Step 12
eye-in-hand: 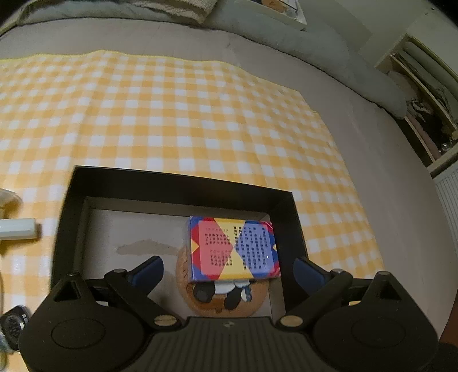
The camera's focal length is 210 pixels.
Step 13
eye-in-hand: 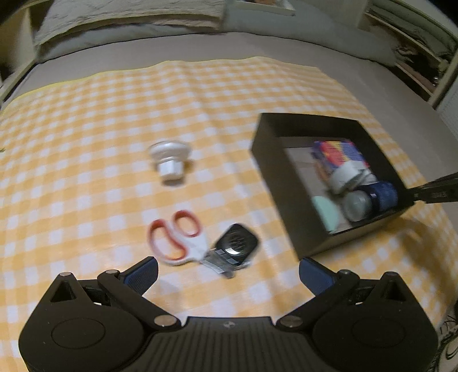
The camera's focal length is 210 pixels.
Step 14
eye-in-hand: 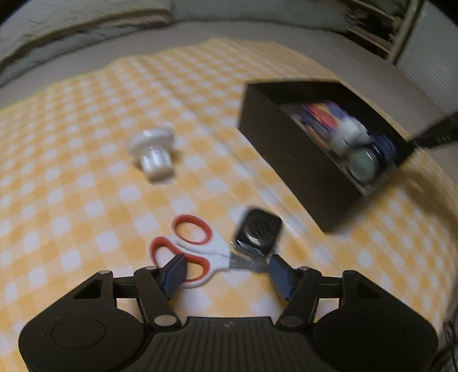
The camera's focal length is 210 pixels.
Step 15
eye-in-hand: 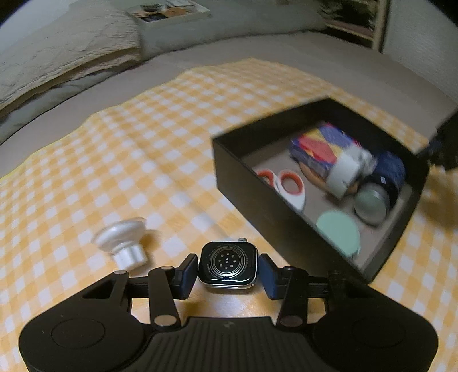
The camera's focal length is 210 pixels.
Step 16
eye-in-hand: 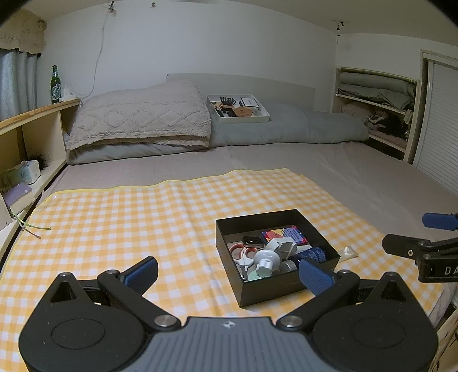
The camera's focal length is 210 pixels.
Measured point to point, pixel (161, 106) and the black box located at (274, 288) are ninety-two centimetres apart.
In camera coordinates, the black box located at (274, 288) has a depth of thirty-four centimetres.
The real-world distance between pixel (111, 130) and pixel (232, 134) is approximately sixty-two centimetres.
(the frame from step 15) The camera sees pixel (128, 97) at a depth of forty-two centimetres.
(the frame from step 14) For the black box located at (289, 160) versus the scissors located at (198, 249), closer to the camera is the scissors.
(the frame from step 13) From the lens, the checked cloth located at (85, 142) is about twenty-six centimetres away.
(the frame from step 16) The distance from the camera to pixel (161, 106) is eighty-nine centimetres.
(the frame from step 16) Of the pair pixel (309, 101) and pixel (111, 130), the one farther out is pixel (309, 101).
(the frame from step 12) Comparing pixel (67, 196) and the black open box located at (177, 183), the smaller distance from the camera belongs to pixel (67, 196).
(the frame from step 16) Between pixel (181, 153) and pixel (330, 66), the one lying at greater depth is pixel (330, 66).
